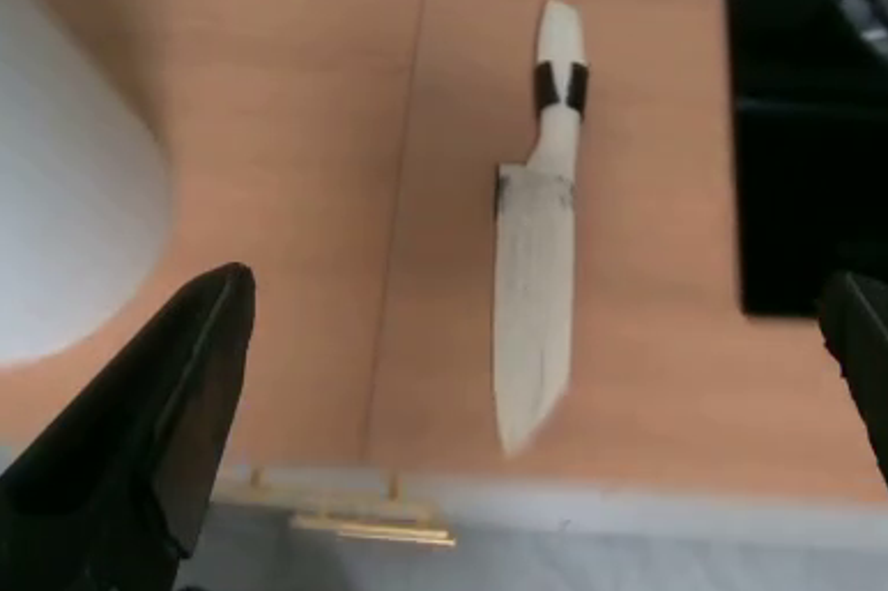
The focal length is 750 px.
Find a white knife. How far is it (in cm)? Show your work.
Position in the image: (539, 182)
Endpoints: (497, 225), (575, 230)
Apparent span = sqrt((575 - 497)**2 + (230 - 225)**2) = 78 px
Physical span ~ 4.4 cm
Depth = focal length * physical span / apparent span = 750 * 4.4 / 78 = 42.3 cm
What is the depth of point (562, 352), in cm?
40.2
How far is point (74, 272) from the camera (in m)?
0.35
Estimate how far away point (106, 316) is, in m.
0.40
